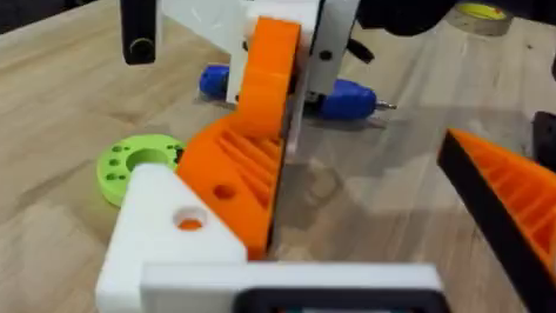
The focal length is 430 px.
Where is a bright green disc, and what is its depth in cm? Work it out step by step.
Location: (149, 147)
Opposite edges: (100, 185), (173, 138)
Size in pixels = sqrt((173 - 100)**2 + (185 - 138)**2) = 87 px
Physical size ~ 8.3 cm
Distance from the camera = focal length * physical size / size in pixels = 430 * 8.3 / 87 = 41.0 cm
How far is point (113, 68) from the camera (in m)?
0.565
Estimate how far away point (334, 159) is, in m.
0.441
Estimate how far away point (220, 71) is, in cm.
50.6
